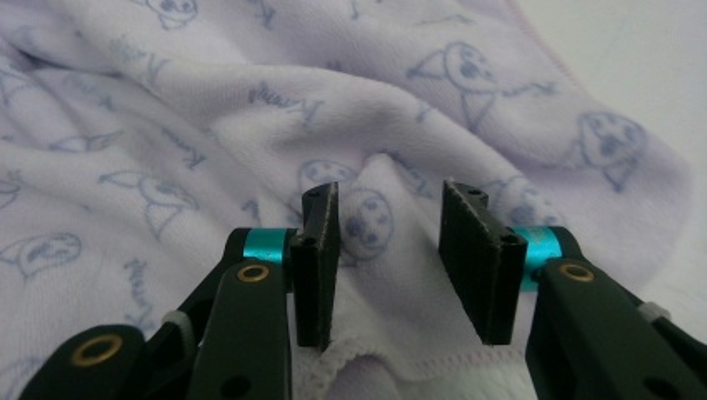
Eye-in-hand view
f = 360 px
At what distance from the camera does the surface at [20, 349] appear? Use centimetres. About 9.5 centimetres.
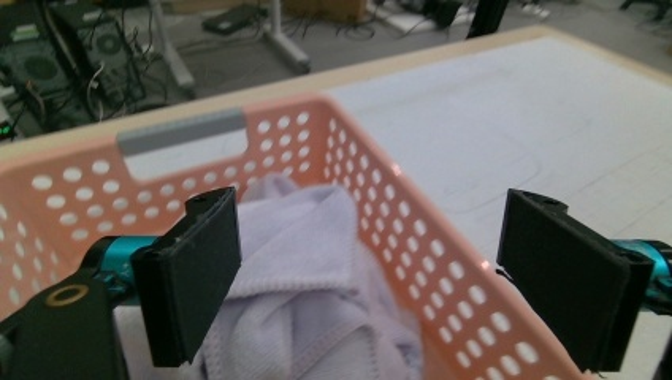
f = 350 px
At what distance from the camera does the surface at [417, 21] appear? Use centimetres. About 232.5 centimetres.
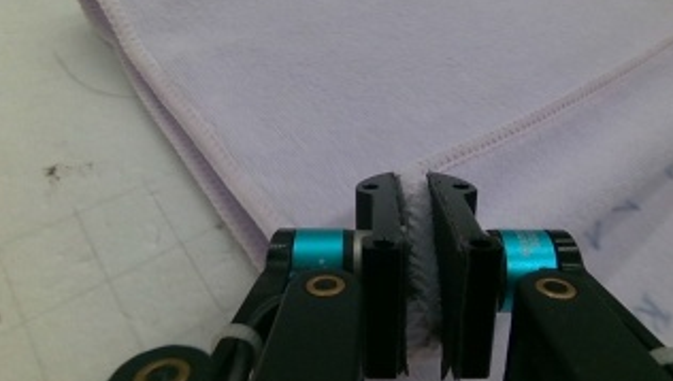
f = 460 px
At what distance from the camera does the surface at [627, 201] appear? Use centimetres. About 16.1 centimetres.
